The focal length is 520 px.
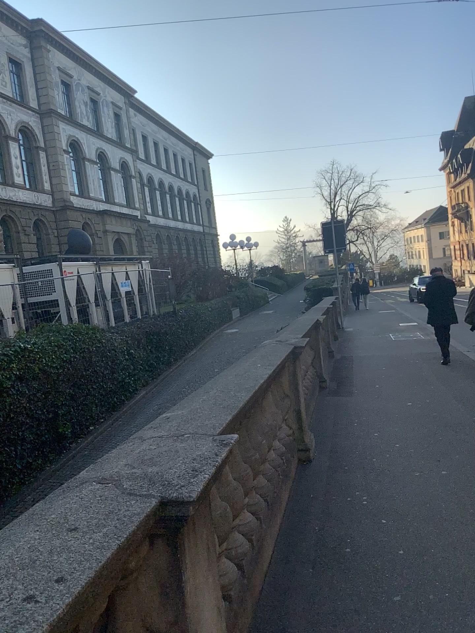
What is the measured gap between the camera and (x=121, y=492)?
1354mm

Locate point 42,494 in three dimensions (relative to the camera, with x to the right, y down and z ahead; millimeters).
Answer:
(-512, 488, 1384)

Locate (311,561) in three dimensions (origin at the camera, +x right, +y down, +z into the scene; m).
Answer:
(0.42, 1.41, 2.93)

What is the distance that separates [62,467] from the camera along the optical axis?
5.52 feet

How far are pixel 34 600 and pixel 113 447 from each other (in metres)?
0.91

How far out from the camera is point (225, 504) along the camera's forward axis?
2.03 meters

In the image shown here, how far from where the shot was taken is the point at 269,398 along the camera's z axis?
12.5ft

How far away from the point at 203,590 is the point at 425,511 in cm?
228

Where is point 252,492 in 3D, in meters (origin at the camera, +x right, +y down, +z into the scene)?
(0.09, 1.01, 2.91)

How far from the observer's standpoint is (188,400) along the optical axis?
7.62 feet

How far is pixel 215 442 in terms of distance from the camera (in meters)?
1.77

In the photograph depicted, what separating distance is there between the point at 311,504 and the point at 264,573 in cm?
97

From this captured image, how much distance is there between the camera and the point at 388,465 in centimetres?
432

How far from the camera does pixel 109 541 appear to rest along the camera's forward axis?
43.5 inches

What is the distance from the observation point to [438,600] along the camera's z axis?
2533 millimetres
